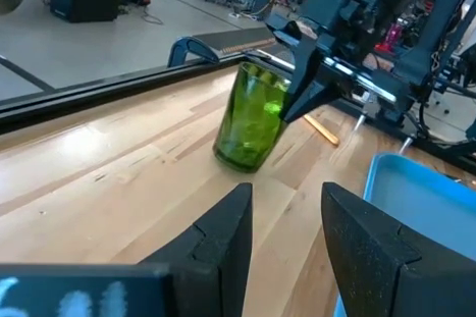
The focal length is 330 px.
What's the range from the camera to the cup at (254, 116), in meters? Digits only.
0.374

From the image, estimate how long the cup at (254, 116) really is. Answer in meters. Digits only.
0.124

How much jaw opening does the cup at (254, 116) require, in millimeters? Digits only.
68

